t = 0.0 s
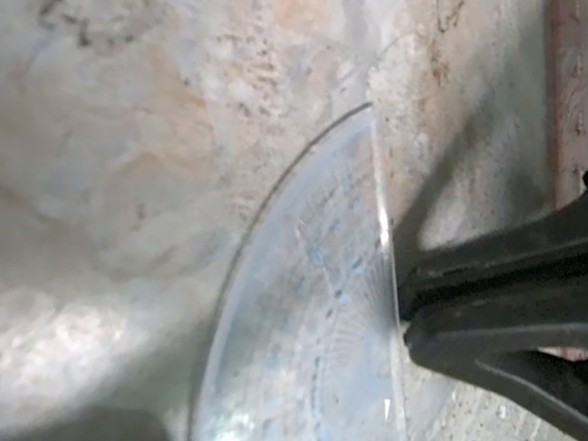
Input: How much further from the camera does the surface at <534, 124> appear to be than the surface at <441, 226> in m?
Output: By about 0.031 meters.
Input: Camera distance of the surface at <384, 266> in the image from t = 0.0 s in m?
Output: 0.138 meters.
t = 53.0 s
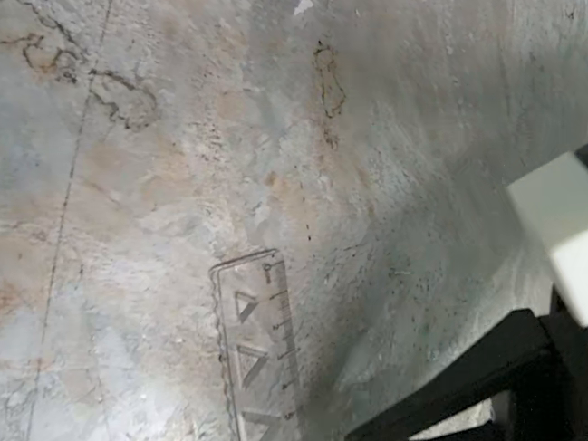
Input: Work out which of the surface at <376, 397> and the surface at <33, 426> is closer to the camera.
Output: The surface at <33, 426> is the nearer one.
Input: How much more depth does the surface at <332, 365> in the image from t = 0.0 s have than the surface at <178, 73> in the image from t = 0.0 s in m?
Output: 0.042 meters farther.
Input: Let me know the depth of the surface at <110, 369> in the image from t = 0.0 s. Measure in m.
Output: About 0.093 meters from the camera.
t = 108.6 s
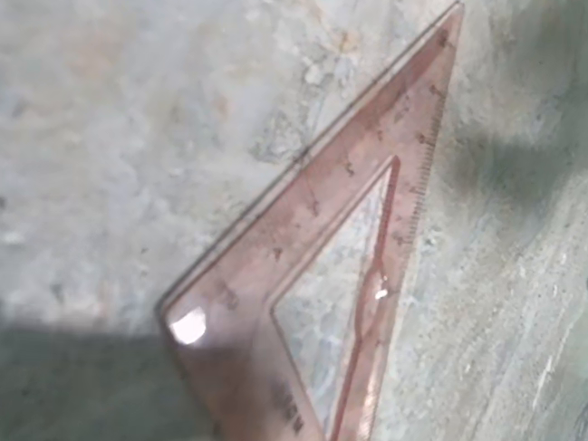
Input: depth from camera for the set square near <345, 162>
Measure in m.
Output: It's roughly 0.107 meters from the lens.
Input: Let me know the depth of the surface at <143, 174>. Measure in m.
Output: 0.076 meters or so.
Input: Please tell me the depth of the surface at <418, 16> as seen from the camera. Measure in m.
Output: The depth is 0.114 meters.
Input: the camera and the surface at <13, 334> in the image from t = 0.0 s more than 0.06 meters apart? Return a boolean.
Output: true
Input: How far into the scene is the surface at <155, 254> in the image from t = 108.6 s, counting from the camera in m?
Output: 0.080 meters, roughly.
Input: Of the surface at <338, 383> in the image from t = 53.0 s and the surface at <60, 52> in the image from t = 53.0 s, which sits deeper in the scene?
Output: I think the surface at <338, 383> in the image from t = 53.0 s.
